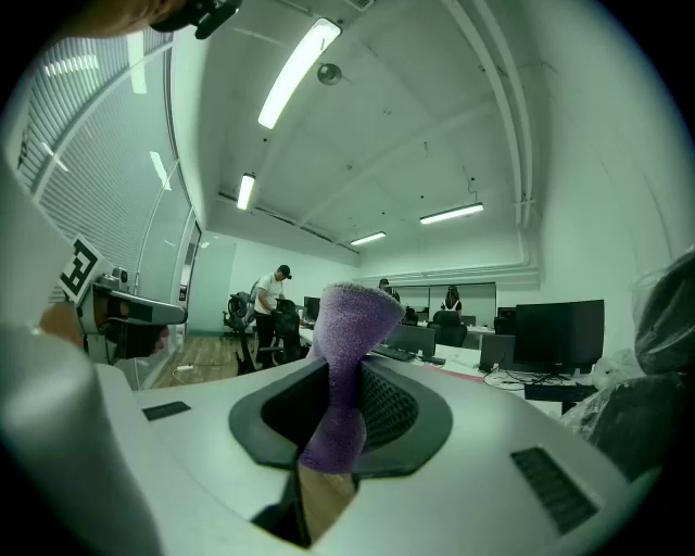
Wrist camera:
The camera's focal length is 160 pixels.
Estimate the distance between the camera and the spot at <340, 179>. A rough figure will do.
303cm
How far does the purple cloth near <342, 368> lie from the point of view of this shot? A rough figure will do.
9cm
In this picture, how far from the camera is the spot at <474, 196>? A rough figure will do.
259cm
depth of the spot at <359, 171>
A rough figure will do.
263cm
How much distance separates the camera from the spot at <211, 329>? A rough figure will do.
300cm
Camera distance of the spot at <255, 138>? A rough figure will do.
211cm
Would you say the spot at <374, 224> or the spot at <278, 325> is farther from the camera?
the spot at <374, 224>
